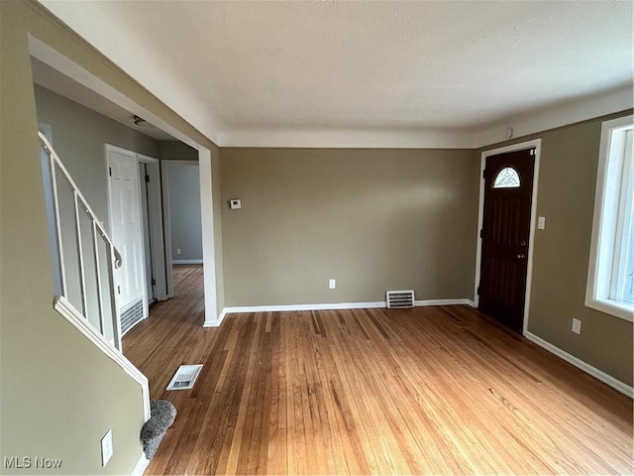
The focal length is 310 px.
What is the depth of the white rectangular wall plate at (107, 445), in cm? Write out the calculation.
Endpoints: (110, 429), (102, 466)
Real size: about 16.8 cm
Apparent size = sqrt((110 - 102)^2 + (466 - 429)^2) = 38 px
Distance from the camera = focal length * real size / apparent size = 310 * 16.8 / 38 = 137.1 cm
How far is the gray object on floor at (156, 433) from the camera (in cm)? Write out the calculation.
Endpoints: (166, 400), (147, 459)
Real size: about 37.1 cm
Apparent size = sqrt((166 - 147)^2 + (459 - 400)^2) = 62 px
Distance from the camera = focal length * real size / apparent size = 310 * 37.1 / 62 = 185.5 cm
